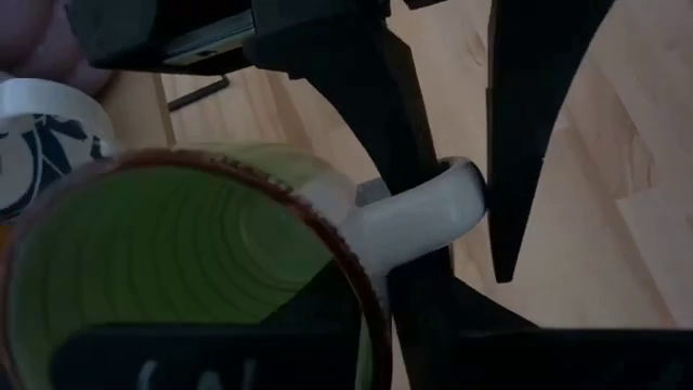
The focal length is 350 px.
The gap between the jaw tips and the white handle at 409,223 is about 1.1 inches.
